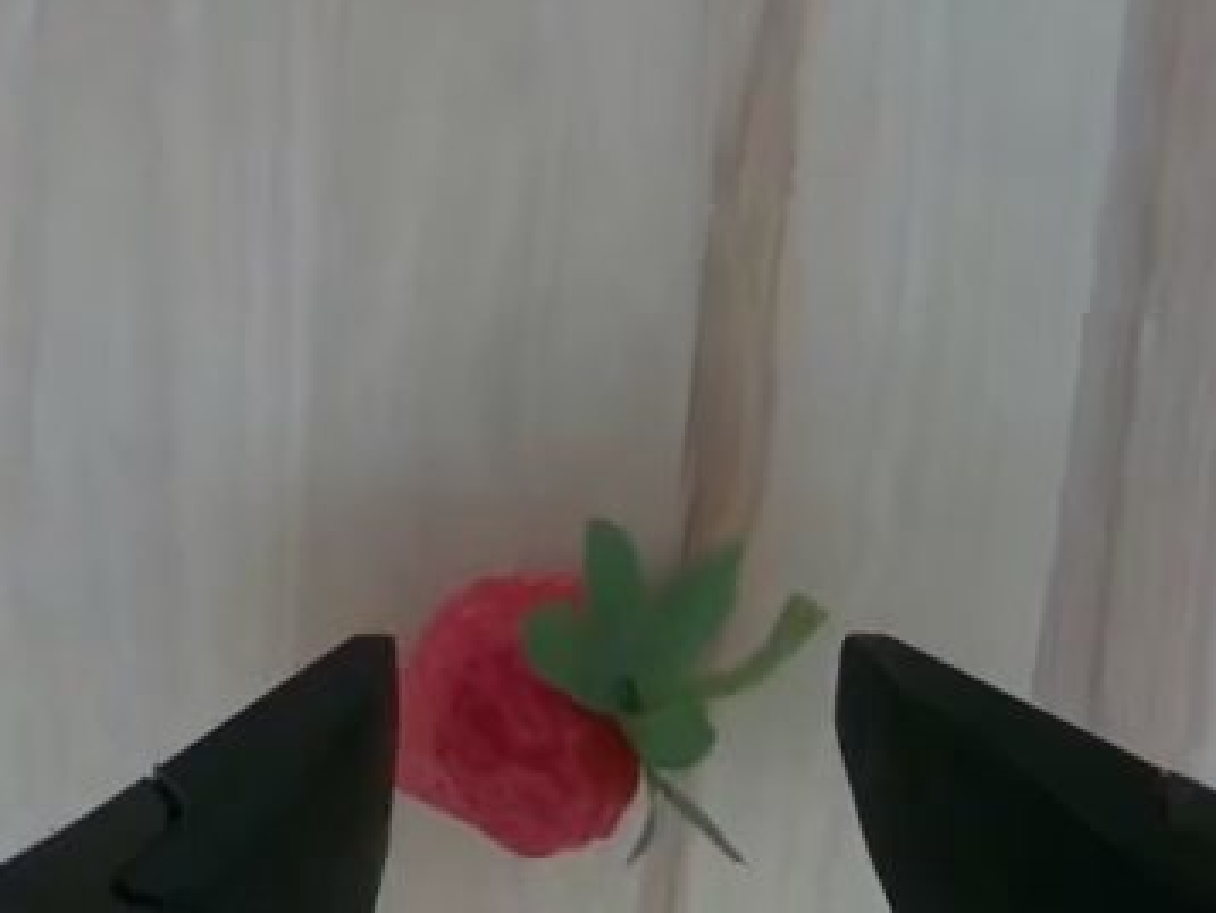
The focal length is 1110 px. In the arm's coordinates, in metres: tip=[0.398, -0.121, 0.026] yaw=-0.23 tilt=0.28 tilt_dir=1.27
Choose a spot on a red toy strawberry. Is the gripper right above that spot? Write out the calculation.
Red toy strawberry: pixel (516, 754)
Where the gripper would land: (608, 647)
Offset right in the image ≈ -0.012 m
Offset up in the image ≈ -0.011 m
Image right, in the arm's axes = (cos(yaw), sin(yaw)) = (cos(-0.23), sin(-0.23)) = (0.974, -0.228)
Image up, in the arm's axes = (-sin(yaw), cos(yaw)) = (0.228, 0.974)
Move = offset right * image right + offset up * image up = -0.012 * (0.974, -0.228) + (-0.011) * (0.228, 0.974) = (-0.014, -0.008) m
Goal = tip + move = (0.398, -0.121) + (-0.014, -0.008) = (0.384, -0.129) m
Distance to move = sqrt((-0.014)^2 + (-0.008)^2) = 0.016 m
Lined up (within 0.02 m)? 0.016 < 0.02, so yes
